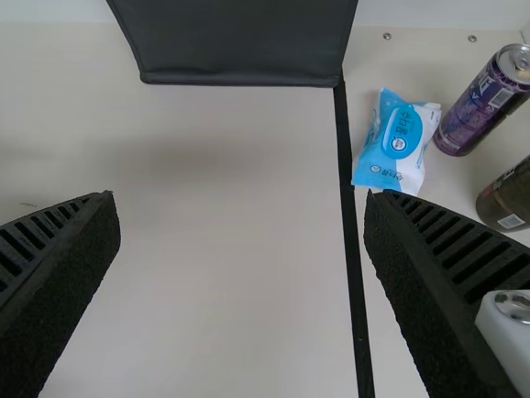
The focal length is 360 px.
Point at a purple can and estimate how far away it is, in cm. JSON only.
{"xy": [516, 72], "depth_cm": 37.4}
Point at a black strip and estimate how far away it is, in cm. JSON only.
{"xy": [341, 108], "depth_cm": 53.2}
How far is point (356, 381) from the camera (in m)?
0.382
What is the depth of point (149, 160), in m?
0.491
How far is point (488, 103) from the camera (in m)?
0.407
